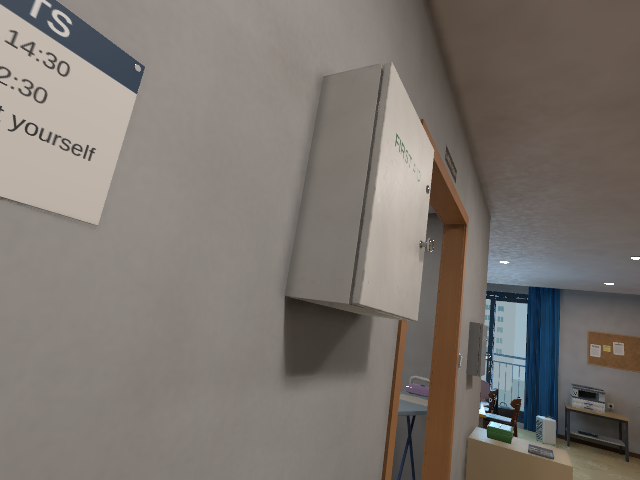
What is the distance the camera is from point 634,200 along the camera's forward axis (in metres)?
2.82

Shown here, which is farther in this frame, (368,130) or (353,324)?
(353,324)

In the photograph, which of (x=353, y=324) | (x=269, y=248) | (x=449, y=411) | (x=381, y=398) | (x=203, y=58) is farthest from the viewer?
(x=449, y=411)

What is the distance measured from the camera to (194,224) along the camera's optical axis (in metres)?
0.49

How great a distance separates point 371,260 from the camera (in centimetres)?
62.6

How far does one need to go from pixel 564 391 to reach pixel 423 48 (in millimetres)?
7490

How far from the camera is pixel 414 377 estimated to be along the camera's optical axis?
10.255 ft

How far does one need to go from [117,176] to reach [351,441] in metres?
0.85

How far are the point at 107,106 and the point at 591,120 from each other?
2.38 meters

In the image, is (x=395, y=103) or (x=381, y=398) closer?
(x=395, y=103)

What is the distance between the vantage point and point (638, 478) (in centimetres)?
483.3

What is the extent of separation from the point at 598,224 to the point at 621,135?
1679 millimetres

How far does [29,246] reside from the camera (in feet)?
1.08

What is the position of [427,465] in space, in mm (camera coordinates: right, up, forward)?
(610, -1279, 2077)

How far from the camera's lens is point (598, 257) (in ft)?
14.59

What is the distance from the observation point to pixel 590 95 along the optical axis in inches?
70.68

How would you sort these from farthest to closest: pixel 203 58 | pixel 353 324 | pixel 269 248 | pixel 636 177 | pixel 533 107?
pixel 636 177 > pixel 533 107 > pixel 353 324 > pixel 269 248 > pixel 203 58

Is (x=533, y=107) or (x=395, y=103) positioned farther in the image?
(x=533, y=107)

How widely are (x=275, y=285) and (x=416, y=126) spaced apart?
49.1 cm

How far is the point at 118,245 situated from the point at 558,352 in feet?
26.71

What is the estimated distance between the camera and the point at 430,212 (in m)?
3.82

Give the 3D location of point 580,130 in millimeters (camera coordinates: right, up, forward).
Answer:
(1478, 621, 2077)

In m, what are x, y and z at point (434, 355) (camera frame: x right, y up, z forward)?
(0.692, -0.698, 2.213)
